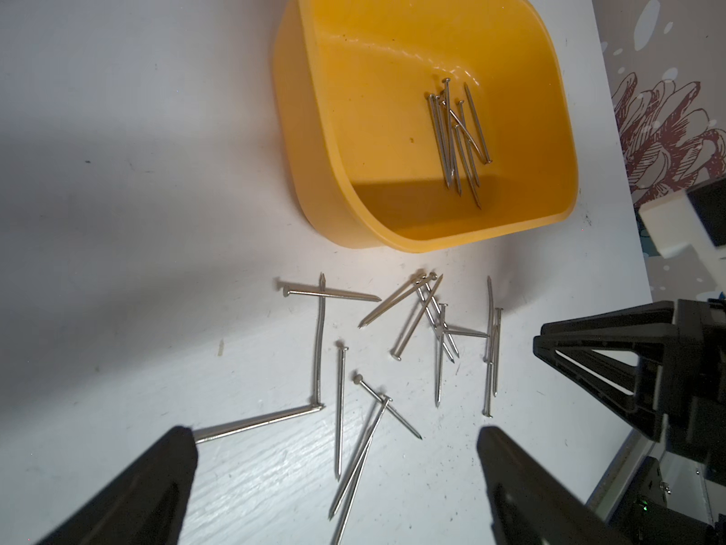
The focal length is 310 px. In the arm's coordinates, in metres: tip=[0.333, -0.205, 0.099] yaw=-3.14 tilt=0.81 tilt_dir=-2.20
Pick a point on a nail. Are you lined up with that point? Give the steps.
Nail: at (357, 379)
Where the gripper would land if lowered straight down: (256, 387)
Gap right in the picture ≈ 0.065 m
Gap up in the picture ≈ -0.001 m
Picture right, in the arm's axes = (cos(yaw), sin(yaw)) = (cos(-3.14), sin(-3.14)) = (-1.000, -0.002)
Picture up, in the arm's axes = (-sin(yaw), cos(yaw)) = (0.002, -1.000)
Move = gap right × picture right + gap up × picture up = 0.065 × (-1.000, -0.002) + (-0.001) × (0.002, -1.000) = (-0.065, 0.001) m
Goal = tip + move = (0.333, -0.205) + (-0.065, 0.001) = (0.268, -0.204) m
Length of the move = √((-0.065)² + 0.001²) = 0.065 m
Lined up (within 0.02 m)? 0.065 ≥ 0.02, so no
